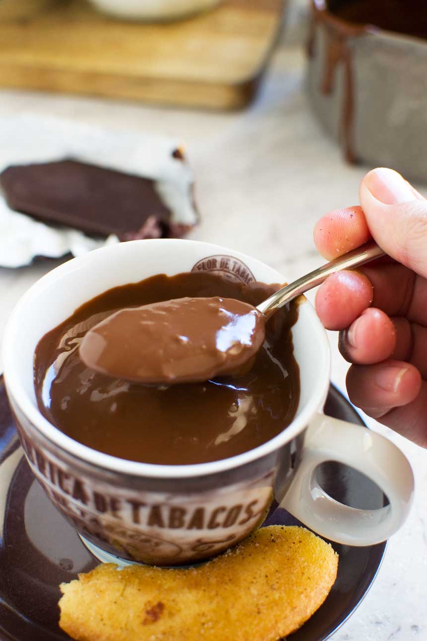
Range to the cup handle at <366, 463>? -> approx. 236 mm
